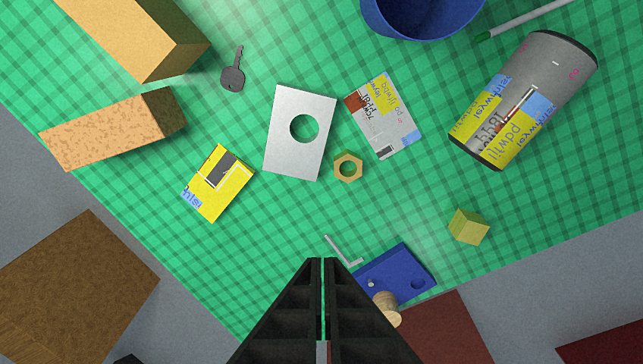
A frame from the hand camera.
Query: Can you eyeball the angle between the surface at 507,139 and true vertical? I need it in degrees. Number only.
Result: 88
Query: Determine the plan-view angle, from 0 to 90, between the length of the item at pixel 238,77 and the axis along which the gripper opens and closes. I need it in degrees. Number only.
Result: 68
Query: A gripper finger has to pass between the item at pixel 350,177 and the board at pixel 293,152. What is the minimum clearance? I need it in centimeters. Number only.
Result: 1.4
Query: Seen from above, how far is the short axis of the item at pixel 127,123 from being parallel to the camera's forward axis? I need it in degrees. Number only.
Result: 19
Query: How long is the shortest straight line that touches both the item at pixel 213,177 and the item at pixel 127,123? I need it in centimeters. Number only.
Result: 3.8
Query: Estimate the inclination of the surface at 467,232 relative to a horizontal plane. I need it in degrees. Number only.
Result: 0
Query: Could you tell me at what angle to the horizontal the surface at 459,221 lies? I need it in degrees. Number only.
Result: 90
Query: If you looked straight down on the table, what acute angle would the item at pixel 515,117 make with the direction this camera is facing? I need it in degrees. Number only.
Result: 29
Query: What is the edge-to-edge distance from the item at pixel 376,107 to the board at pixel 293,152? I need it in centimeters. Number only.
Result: 0.8
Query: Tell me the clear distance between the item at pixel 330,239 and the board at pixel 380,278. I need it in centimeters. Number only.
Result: 0.9
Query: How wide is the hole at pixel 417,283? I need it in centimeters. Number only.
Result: 2.0
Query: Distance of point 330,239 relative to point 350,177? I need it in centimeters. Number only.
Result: 9.7
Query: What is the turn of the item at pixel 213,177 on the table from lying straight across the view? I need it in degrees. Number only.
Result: 50
